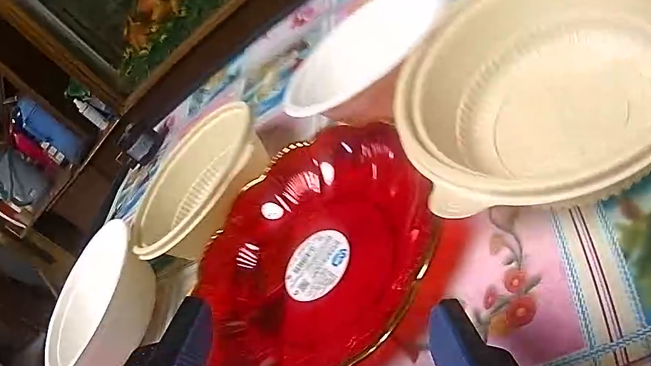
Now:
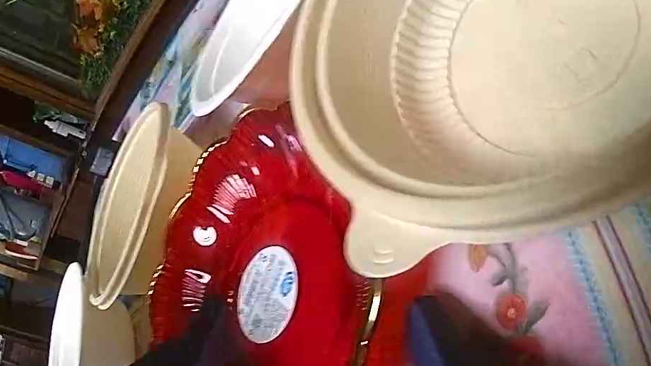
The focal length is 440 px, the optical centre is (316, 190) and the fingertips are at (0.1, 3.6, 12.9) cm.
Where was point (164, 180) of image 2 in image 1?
[247, 159]
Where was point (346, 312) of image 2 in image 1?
[390, 278]
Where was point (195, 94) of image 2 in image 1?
[290, 100]
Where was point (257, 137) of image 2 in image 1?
[339, 144]
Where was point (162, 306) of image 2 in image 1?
[213, 263]
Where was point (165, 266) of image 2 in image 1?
[225, 231]
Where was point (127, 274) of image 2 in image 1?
[190, 229]
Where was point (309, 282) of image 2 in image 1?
[360, 258]
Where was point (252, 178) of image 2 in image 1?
[322, 177]
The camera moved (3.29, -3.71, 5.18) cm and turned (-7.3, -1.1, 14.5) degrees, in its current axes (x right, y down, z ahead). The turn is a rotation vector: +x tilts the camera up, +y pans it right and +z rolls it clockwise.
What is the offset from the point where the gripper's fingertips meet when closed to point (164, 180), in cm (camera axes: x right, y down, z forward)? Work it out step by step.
In image 1: (247, 159)
Lens distortion: too large to triangulate
Estimated depth ≈ 22.4 cm
Right of the camera ≈ -8.1 cm
Down from the camera ≈ -0.6 cm
From the fingertips = (right, down, depth) - fingertips = (-8.1, -0.6, 22.4) - (0.1, 3.6, 12.9) = (-8.2, -4.2, 9.5) cm
If I closed now, would that point be between the fingertips? no
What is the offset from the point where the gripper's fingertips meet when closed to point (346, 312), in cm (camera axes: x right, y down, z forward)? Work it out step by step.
In image 1: (390, 278)
Lens distortion: small
With the camera's turn undone = (390, 278) rotated by (7.3, 1.1, -14.5) degrees = (410, 200)
Disparity in y = 200 - 312 = -112 px
Pixels from centre = 200 - 190 = 10 px
Depth = (focal length · move down - pixels from centre · move ahead) / disparity = (440 · (-3.71) - 10 · 5.18) / (-112) = (-1632.4 - 51.8) / (-112) = -1684.2 / (-112) = 15.0 cm
Right of the camera ≈ 1.1 cm
Down from the camera ≈ 4.3 cm
From the fingertips = (right, down, depth) - fingertips = (1.1, 4.3, 15.0) - (0.1, 3.6, 12.9) = (1.0, 0.7, 2.1) cm
If I closed now, would that point be between the fingertips? no
